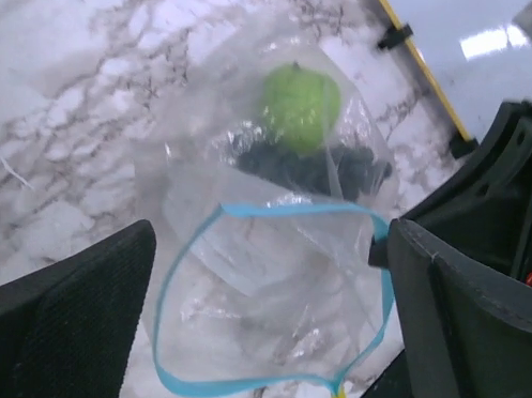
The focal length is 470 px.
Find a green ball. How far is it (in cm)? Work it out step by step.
Position in the image: (300, 90)
Edge pixels: (284, 143), (312, 70)
Span in the image = √((312 - 284)² + (143 - 70)²) = 78 px
Actual span ≈ 6.4 cm
Depth = focal length × actual span / span in the image = 470 × 6.4 / 78 = 38.6 cm
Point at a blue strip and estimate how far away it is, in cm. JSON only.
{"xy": [193, 389], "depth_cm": 32.5}
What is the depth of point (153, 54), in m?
0.361
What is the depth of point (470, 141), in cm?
51.7
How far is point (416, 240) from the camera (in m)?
0.124
